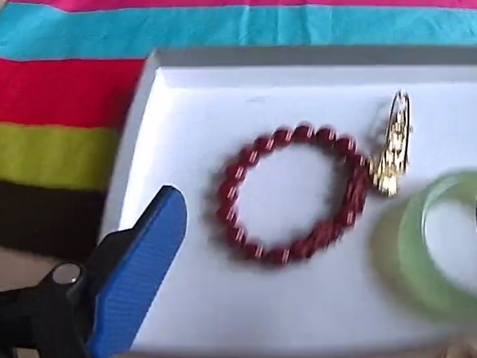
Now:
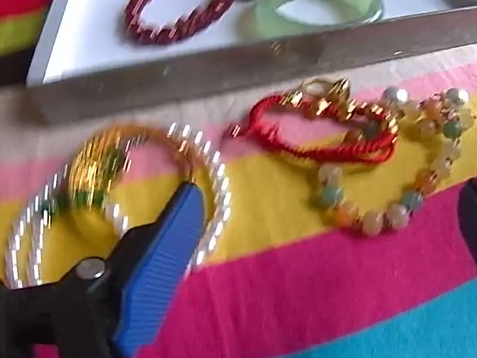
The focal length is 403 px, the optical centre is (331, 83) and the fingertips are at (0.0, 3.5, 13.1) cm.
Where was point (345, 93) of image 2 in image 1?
out of view
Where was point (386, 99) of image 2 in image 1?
out of view
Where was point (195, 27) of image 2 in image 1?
[315, 244]
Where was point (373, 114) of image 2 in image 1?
out of view
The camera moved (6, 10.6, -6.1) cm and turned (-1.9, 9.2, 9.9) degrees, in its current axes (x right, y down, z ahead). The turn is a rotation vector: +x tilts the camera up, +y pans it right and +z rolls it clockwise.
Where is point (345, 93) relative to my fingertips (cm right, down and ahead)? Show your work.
Match in image 1: out of view, so can't triangulate
Estimated depth: about 20.4 cm
Right of the camera = (x - centre x) * depth / focal length = (345 - 331) * 20.4 / 403 = 0.7 cm
Down from the camera = (y - centre y) * depth / focal length = (93 - 83) * 20.4 / 403 = 0.5 cm
Offset = (right, down, depth) - fingertips = (0.7, 0.5, 20.4) - (0.0, 3.5, 13.1) = (0.7, -3.0, 7.3) cm
Between the fingers? no
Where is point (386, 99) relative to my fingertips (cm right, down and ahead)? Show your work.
Match in image 1: out of view, so can't triangulate
Estimated depth: about 20.2 cm
Right of the camera = (x - centre x) * depth / focal length = (386 - 331) * 20.2 / 403 = 2.8 cm
Down from the camera = (y - centre y) * depth / focal length = (99 - 83) * 20.2 / 403 = 0.8 cm
Offset = (right, down, depth) - fingertips = (2.8, 0.8, 20.2) - (0.0, 3.5, 13.1) = (2.8, -2.7, 7.1) cm
Between the fingers? no
